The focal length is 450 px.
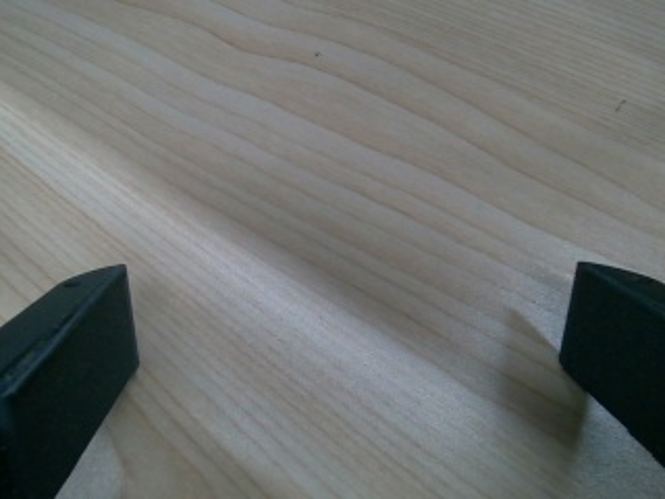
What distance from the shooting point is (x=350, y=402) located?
84mm

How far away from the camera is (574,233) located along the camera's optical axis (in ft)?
0.343

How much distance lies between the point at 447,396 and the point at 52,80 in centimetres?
12.6

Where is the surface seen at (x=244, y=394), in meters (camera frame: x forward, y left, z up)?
(0.084, 0.017, -0.027)

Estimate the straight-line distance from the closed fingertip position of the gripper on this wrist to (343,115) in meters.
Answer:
0.041

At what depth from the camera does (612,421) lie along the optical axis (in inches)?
3.39

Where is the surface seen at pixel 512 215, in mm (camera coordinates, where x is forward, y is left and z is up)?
(106, -41, 8)

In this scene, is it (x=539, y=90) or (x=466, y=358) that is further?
(x=539, y=90)

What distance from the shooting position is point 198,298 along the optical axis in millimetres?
92

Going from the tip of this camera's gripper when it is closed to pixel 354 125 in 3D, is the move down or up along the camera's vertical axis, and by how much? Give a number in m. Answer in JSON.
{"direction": "up", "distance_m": 0.038}

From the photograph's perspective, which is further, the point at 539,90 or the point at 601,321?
the point at 539,90

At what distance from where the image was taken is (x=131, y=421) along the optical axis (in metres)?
0.080

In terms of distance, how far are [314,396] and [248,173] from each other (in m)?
0.054

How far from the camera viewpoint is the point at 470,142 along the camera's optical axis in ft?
0.378

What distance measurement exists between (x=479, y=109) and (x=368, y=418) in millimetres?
84

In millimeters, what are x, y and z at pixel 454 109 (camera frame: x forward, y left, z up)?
(120, -32, 37)

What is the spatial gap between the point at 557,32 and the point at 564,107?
31 millimetres

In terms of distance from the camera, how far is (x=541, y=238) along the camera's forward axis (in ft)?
0.339

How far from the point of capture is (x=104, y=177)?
0.342 feet

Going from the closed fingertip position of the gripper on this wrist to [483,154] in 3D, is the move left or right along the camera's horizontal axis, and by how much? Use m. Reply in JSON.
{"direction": "right", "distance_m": 0.035}

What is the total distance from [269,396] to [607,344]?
5.8cm

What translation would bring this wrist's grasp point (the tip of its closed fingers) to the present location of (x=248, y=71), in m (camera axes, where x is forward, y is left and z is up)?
(0.010, 0.025, 0.055)

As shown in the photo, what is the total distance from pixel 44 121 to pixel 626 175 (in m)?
0.146

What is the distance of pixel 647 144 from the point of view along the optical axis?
0.387 ft
